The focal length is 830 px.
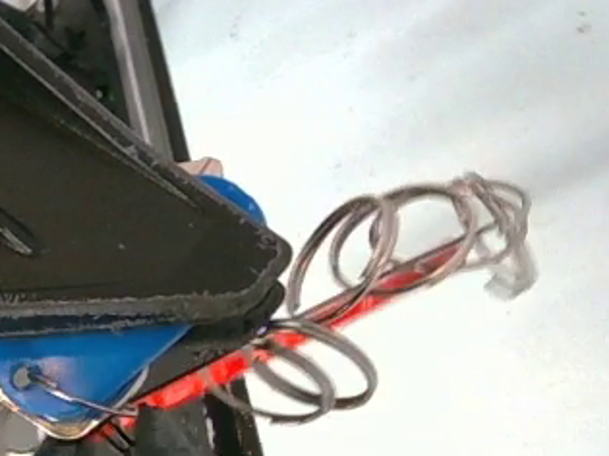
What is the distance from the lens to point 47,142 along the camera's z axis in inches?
4.90

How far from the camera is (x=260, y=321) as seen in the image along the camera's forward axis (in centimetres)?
12.1

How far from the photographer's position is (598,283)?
0.348 metres

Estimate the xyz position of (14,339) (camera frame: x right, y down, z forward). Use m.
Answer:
(-0.042, 0.016, 0.116)

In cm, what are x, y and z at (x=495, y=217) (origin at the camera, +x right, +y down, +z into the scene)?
(7.4, -0.3, 36.3)

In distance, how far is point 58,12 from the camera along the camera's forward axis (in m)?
0.517

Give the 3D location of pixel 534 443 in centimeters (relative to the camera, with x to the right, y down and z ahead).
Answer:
(8.8, 8.6, 34.7)

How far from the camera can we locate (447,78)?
0.397 m

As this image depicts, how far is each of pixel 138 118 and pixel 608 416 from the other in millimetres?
287

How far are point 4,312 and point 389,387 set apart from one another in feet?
0.951

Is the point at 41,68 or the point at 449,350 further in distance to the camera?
the point at 449,350

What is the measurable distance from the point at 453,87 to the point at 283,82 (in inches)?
3.52

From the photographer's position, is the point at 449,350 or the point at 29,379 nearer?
the point at 29,379

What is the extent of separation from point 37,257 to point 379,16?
12.99 inches

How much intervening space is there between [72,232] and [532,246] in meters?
0.275

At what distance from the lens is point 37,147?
124 millimetres

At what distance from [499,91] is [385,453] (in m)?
0.162

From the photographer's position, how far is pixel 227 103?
459mm

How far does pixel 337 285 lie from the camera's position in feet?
1.308

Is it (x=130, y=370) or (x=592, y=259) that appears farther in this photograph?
(x=592, y=259)

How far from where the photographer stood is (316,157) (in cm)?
42.4
